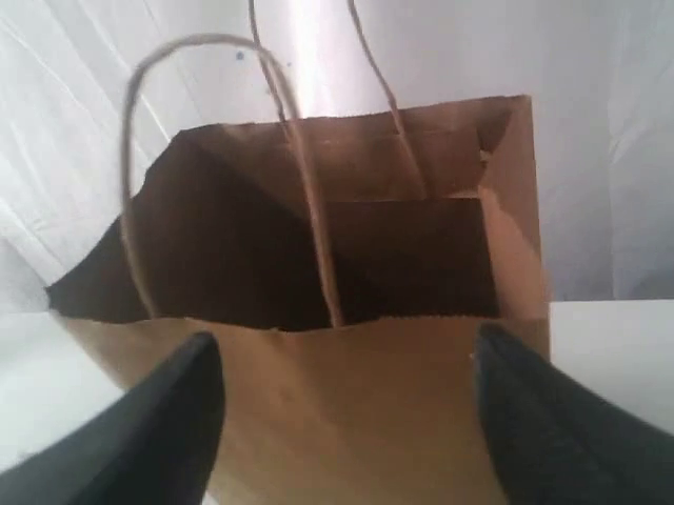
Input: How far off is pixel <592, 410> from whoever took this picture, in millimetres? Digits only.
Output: 76
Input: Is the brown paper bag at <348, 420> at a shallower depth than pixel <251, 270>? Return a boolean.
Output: true
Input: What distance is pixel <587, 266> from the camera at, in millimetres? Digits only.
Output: 553
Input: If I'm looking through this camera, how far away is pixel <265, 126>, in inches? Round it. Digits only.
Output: 12
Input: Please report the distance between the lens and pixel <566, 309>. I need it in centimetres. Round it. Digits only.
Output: 47
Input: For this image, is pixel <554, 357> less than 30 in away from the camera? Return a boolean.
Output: true
